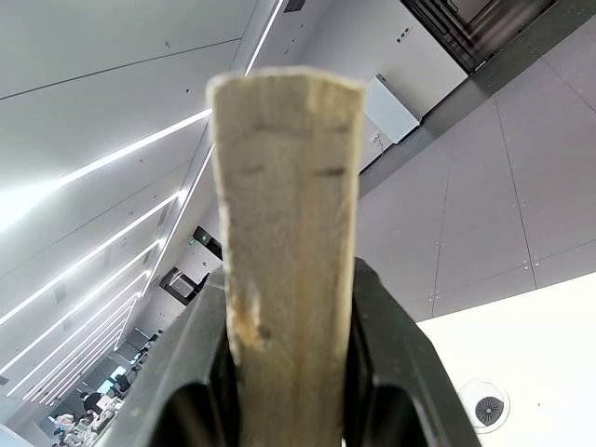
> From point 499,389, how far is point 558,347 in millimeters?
They're about 77 millimeters apart.
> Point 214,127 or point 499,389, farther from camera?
It's point 499,389.
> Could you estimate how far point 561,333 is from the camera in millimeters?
About 307 millimeters.
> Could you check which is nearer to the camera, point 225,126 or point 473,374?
Pretty sure it's point 225,126.
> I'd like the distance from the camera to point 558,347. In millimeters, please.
Estimated at 300 millimeters.
